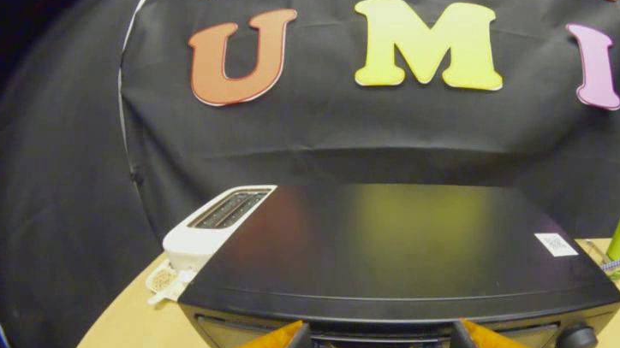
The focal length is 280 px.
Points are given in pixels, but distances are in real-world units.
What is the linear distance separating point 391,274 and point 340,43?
0.641 m

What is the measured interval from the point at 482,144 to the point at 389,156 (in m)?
0.229

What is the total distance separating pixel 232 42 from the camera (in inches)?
26.85

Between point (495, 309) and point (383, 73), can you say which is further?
point (383, 73)

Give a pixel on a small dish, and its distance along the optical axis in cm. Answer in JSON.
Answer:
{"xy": [163, 277], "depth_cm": 46.1}

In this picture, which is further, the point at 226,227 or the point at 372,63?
the point at 372,63

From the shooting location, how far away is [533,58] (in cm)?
47.3

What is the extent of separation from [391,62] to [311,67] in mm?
192

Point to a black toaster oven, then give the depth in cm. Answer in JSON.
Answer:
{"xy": [393, 249], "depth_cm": 19.5}

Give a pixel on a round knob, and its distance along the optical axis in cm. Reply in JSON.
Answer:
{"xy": [577, 340], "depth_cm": 8.2}

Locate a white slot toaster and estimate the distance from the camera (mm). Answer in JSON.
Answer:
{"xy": [213, 229], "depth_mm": 341}

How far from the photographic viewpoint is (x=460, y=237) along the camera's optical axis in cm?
19.6

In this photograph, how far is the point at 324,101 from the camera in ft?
2.121

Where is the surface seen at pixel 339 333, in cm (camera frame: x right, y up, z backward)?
(1.2, -10.3, -13.2)

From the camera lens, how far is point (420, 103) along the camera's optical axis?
58.9cm

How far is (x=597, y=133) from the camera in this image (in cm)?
43.0

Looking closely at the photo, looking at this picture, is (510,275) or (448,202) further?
(448,202)

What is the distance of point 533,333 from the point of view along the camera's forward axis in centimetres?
9.9

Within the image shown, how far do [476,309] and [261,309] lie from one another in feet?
0.429

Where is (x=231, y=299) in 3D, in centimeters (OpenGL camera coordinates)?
(-5.7, -9.0, -16.0)

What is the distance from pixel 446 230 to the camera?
210 mm
